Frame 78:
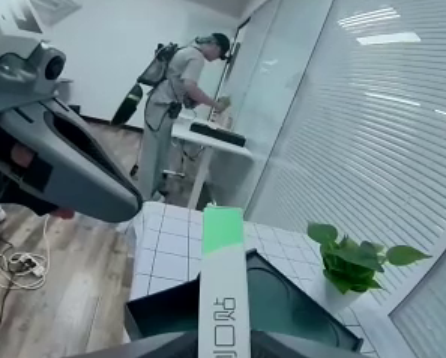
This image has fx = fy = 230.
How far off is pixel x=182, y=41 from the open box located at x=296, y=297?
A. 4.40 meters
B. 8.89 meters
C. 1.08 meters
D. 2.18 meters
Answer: A
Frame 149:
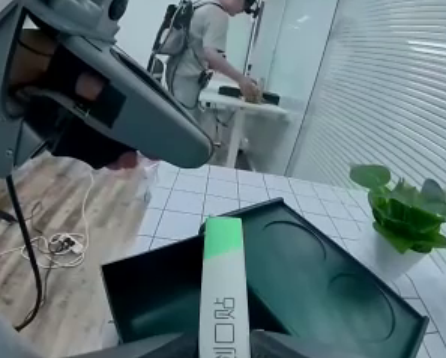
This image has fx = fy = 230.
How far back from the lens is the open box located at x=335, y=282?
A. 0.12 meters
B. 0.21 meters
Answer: B
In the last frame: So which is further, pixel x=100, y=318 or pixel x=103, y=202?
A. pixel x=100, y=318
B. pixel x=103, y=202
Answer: B
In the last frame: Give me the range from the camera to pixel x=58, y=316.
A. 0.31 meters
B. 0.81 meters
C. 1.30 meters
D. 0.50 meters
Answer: B
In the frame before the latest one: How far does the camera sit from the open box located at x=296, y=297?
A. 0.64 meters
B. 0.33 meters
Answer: B
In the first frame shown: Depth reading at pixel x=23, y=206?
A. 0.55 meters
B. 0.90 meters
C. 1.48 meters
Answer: C
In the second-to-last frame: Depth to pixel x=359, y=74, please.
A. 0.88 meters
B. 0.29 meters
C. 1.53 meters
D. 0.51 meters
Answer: A
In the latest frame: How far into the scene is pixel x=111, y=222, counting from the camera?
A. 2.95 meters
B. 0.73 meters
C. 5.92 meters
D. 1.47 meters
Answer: D
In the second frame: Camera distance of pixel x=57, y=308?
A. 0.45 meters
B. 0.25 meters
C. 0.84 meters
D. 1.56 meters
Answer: C
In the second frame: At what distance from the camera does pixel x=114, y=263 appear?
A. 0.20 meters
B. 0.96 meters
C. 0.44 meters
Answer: A
